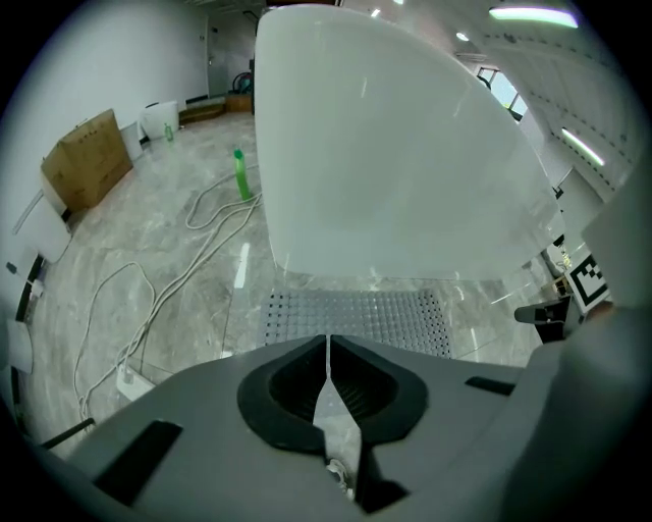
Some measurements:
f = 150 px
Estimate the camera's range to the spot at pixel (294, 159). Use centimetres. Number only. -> 21.4
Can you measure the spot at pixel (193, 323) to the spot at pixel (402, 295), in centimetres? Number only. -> 70.0
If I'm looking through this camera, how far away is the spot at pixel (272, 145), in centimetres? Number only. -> 19.8
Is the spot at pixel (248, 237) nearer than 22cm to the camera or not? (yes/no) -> No.
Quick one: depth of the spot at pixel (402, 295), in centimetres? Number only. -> 53.1
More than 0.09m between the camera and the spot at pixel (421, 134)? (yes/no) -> Yes.
